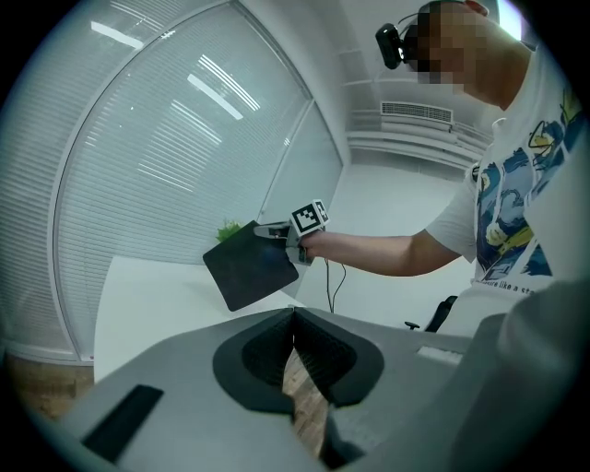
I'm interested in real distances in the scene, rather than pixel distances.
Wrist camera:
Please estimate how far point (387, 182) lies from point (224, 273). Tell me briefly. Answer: About 2.293 meters.
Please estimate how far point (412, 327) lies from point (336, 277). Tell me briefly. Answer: About 1.153 meters.
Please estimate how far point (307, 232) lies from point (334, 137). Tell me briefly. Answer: About 1.819 meters.
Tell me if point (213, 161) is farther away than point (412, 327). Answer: no
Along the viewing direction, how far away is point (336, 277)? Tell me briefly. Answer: Depth: 1.812 meters.
